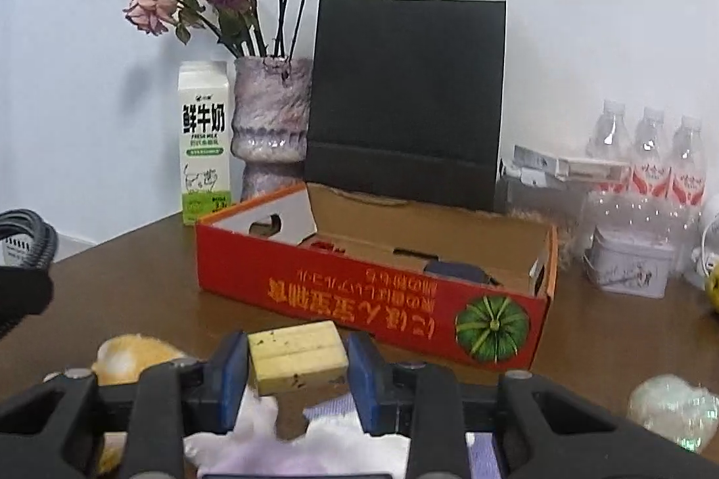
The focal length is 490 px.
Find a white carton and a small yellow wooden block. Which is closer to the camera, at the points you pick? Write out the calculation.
White carton: at (203, 80), depth ≈ 64.4 cm
Small yellow wooden block: at (298, 356), depth ≈ 14.0 cm
Compare the depths: 14.0 < 64.4
Closer: small yellow wooden block
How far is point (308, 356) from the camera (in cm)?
14.0
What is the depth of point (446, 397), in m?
0.082
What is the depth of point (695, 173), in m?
0.484
